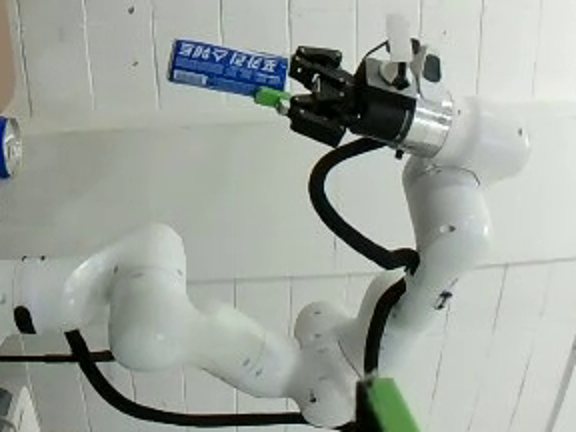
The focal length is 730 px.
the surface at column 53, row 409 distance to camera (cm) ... 251
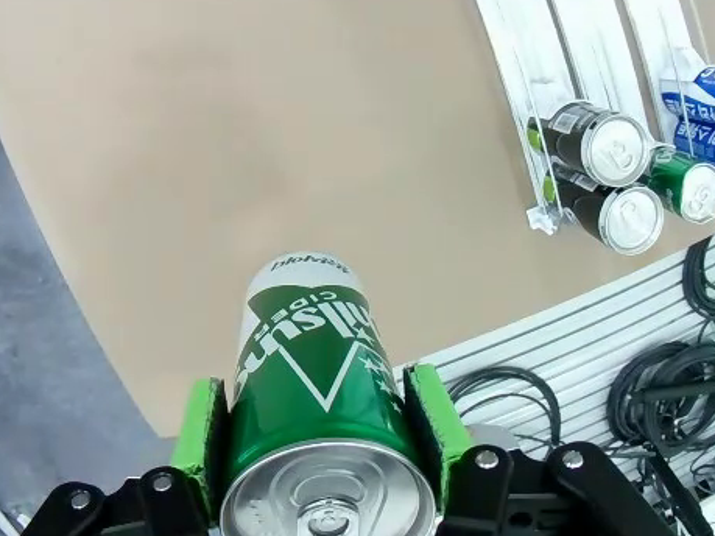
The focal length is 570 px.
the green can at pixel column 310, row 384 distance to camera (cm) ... 14
